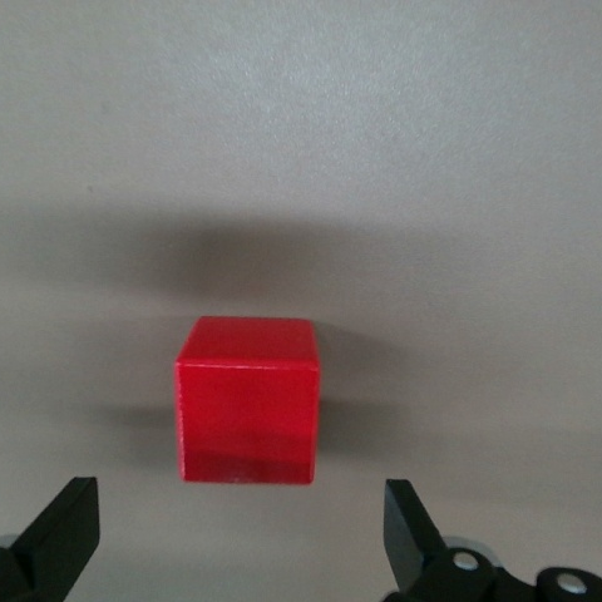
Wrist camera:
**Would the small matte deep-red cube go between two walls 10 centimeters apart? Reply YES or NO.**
YES

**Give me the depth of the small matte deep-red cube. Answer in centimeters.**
Approximately 16.3 centimeters.

